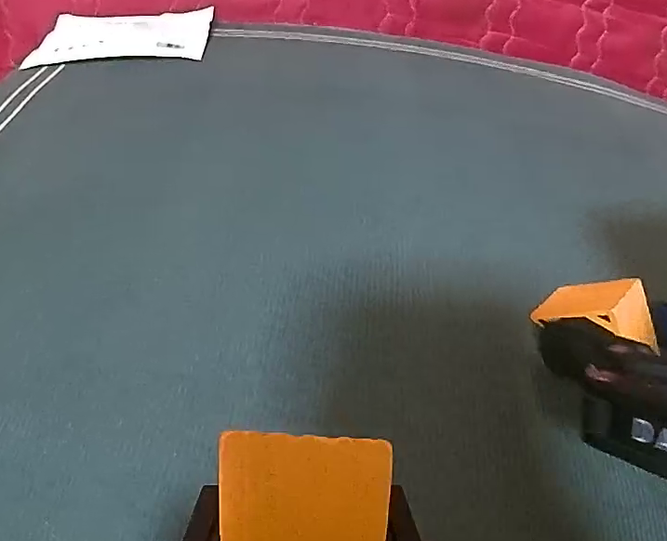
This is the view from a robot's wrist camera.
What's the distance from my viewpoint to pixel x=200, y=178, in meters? 0.279
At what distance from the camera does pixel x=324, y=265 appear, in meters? 0.236
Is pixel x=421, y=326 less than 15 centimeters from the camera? no
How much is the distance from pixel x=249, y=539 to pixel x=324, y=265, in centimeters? 15.3
